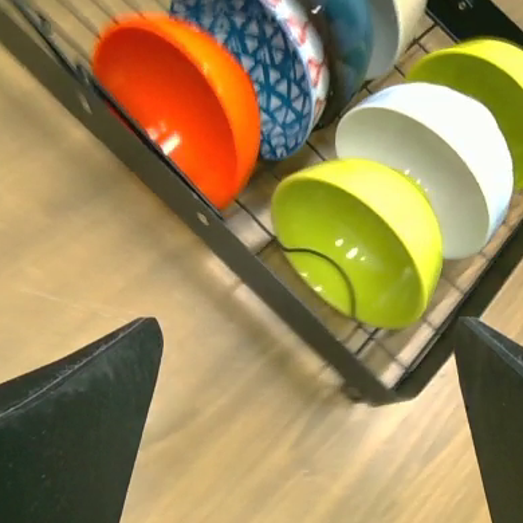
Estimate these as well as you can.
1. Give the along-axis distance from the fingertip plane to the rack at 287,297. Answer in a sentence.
In the gripper's forward direction, the gap from the tips to the rack at 287,297 measures 92 mm.
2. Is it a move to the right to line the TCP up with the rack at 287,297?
no
